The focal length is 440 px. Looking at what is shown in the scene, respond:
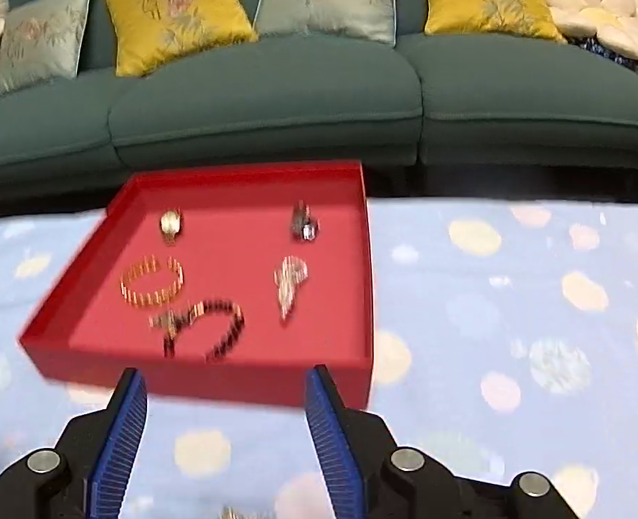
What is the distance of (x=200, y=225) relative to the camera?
43.6cm

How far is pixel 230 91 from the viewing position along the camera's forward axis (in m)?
0.895

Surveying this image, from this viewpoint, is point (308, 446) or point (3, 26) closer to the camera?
point (308, 446)

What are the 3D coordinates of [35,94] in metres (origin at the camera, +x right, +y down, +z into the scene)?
(-0.813, -0.502, 1.043)

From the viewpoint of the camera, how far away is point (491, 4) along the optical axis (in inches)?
40.62

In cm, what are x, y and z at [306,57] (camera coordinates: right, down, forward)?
(-1.2, -47.4, 96.8)

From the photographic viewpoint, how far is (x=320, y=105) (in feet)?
2.874

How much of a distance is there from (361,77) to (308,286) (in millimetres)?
675

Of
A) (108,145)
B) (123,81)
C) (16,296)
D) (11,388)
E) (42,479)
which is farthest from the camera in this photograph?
(123,81)

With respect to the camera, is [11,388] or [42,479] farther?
[11,388]

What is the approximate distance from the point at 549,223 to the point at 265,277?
0.288 m

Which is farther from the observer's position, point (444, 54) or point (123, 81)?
point (123, 81)

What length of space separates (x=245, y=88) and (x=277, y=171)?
561 millimetres

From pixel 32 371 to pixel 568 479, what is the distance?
15.34 inches

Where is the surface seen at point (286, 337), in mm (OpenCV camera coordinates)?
(-23, 56, 316)

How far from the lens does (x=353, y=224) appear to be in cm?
42.1

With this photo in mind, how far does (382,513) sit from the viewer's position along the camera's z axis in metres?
0.069

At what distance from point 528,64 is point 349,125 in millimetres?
474

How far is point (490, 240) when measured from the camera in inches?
15.43

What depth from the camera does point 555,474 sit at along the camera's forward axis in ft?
0.711

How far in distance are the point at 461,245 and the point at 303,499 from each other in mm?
259

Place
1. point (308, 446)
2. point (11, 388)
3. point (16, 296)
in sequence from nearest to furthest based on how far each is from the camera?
point (308, 446) < point (11, 388) < point (16, 296)

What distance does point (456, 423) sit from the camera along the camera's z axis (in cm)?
25.4
